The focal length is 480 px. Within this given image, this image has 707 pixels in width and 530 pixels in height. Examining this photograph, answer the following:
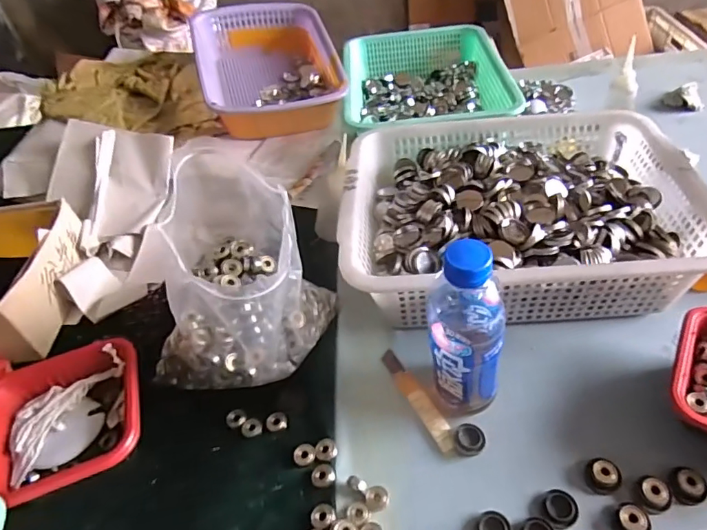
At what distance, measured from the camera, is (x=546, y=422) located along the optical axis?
480 millimetres

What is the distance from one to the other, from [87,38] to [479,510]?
2446 mm

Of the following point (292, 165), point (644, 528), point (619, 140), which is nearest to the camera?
point (644, 528)

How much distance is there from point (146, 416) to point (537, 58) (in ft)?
6.463

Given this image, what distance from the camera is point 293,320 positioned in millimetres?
553

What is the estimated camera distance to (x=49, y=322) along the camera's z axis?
673 mm

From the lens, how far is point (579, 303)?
1.774 ft

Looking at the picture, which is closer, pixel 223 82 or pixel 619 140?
pixel 619 140

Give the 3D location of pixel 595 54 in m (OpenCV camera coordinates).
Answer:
(0.985, -0.858, 1.892)

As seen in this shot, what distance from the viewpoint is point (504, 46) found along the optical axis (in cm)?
199.3

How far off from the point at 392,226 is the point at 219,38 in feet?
2.034

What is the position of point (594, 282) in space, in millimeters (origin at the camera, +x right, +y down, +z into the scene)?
(260, 19, 503)

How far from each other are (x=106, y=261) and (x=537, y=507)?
665 millimetres

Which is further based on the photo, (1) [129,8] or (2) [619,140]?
(1) [129,8]

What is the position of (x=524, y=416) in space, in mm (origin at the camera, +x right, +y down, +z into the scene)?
(178, 157, 490)

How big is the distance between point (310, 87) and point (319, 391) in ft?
2.071

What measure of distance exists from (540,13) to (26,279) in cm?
198.2

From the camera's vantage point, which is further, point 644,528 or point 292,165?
point 292,165

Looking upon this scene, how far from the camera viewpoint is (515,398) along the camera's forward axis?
504 mm

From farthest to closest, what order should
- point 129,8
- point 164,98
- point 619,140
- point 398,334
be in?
1. point 129,8
2. point 164,98
3. point 619,140
4. point 398,334

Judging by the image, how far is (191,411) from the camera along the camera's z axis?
0.555 m

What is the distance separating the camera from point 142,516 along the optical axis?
1.603ft

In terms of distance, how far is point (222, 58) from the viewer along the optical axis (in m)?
0.987
